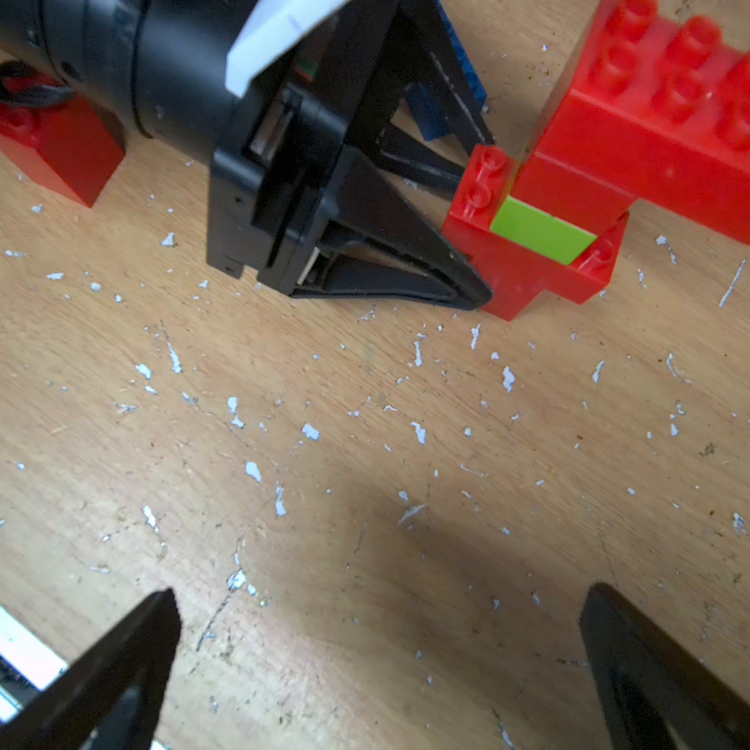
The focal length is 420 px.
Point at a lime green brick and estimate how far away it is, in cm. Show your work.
Location: (522, 222)
Endpoints: (497, 212), (582, 251)
Span in pixels = sqrt((582 - 497)**2 + (251 - 212)**2) = 94 px
Real span ~ 3.3 cm
Distance = focal length * real span / span in pixels = 420 * 3.3 / 94 = 14.7 cm
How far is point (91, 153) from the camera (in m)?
0.193
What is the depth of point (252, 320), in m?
0.200
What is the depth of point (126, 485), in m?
0.181
